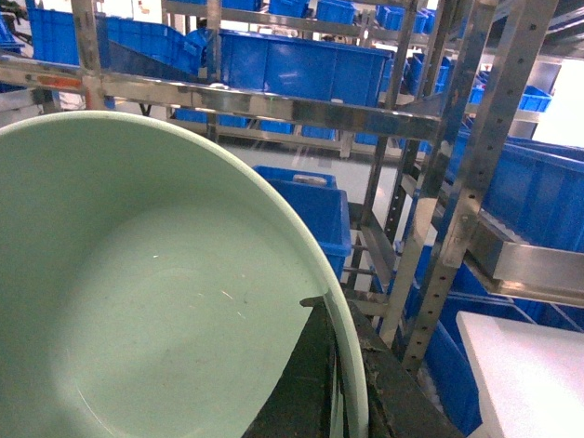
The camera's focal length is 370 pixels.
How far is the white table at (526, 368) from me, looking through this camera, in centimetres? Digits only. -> 63.8
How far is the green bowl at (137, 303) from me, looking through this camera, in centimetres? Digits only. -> 11.9
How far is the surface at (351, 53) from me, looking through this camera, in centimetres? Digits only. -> 98.7
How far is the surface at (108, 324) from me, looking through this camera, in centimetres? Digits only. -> 11.9
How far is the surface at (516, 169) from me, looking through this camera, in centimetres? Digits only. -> 78.7
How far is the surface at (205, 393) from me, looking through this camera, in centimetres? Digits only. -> 11.3
